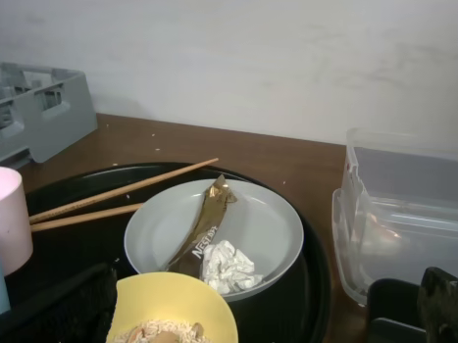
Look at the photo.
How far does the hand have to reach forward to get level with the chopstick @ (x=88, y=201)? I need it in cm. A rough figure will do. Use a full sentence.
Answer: Along the tool axis, the chopstick @ (x=88, y=201) sits beyond the tool tip by 26 cm.
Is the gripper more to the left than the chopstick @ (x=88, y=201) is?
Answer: no
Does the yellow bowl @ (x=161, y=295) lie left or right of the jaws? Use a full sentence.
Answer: From the hand's current position, the yellow bowl @ (x=161, y=295) is to the left.
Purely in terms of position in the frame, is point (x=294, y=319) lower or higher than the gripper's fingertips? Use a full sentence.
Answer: In the frame, point (x=294, y=319) appears lower than the gripper's fingertips.
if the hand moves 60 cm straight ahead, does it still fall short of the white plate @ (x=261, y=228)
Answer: no
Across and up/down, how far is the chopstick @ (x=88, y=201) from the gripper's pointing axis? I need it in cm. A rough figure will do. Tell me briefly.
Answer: Go 22 cm left and 13 cm down.
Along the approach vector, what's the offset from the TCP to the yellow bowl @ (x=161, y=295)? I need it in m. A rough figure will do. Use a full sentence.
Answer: The yellow bowl @ (x=161, y=295) lies ahead of the gripper tips, along the gripper axis, by 0.11 m.
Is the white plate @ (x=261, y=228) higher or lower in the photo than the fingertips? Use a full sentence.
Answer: In the photo, the white plate @ (x=261, y=228) appears higher than the fingertips.
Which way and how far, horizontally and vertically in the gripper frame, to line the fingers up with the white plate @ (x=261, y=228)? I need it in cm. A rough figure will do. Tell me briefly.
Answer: Move 1 cm left and 15 cm down.
